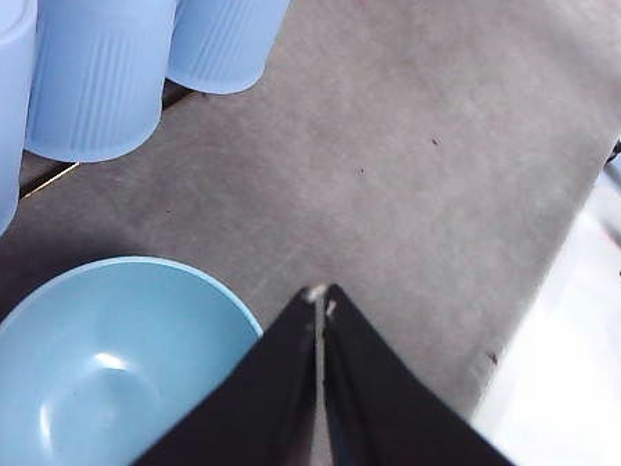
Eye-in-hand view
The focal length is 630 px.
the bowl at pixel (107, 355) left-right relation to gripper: left
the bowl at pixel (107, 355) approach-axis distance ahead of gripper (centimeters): 13.8
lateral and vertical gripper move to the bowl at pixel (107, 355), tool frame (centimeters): 9.9 to the left / 11.9 down
